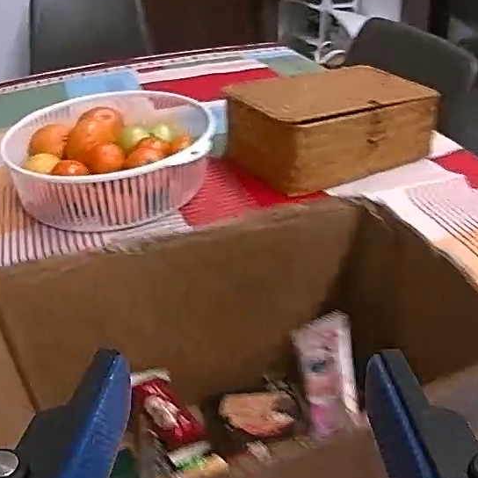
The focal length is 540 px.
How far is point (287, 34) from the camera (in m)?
2.378
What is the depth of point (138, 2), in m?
1.618
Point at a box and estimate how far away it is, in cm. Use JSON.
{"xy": [300, 132], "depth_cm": 57.4}
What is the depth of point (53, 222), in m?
0.561
